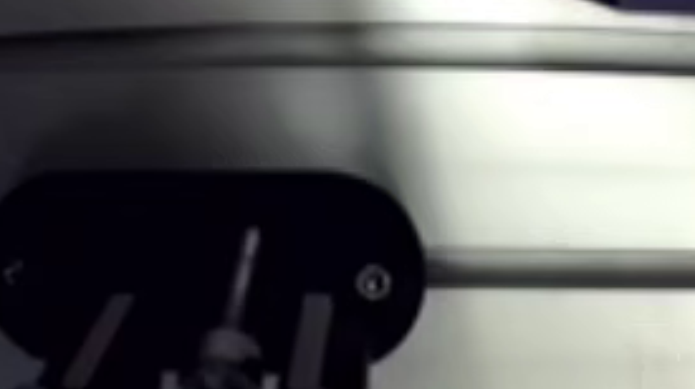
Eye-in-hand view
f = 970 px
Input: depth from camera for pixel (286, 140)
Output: 8.4 inches
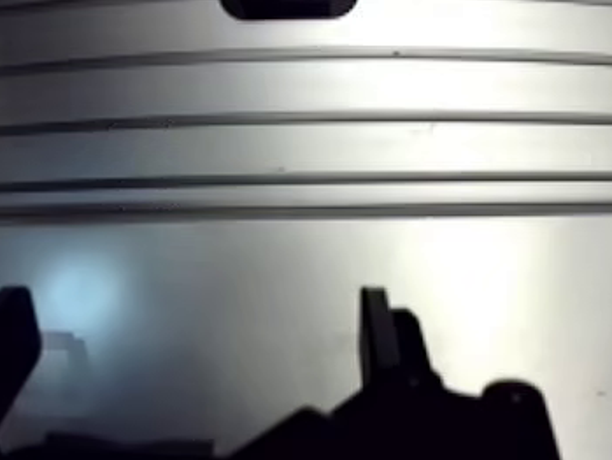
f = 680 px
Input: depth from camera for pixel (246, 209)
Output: 21.5 inches
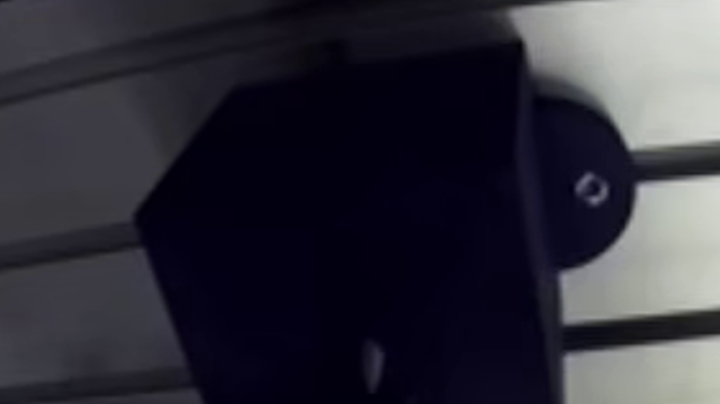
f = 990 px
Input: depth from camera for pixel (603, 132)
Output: 9.1 inches
